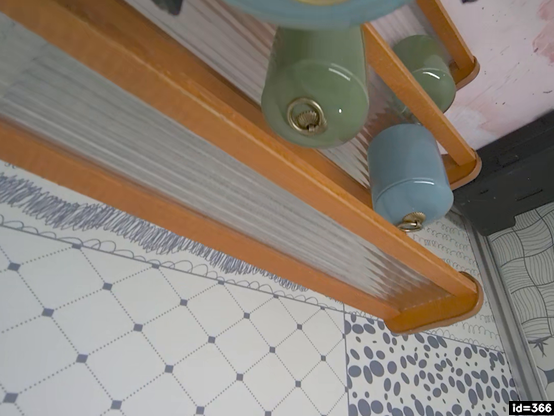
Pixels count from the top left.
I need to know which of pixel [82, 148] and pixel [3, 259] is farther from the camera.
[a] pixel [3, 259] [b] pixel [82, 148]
[a]
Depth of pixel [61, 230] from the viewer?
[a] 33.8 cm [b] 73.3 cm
[a]
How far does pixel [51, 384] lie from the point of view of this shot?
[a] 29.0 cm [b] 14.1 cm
[a]
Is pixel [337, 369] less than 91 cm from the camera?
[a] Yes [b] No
[a]
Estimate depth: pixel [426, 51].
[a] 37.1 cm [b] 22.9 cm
[a]
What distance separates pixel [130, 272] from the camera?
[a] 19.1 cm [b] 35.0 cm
[b]
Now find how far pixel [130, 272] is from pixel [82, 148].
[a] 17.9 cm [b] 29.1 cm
[a]
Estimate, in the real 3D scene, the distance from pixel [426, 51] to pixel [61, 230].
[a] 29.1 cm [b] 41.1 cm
[b]
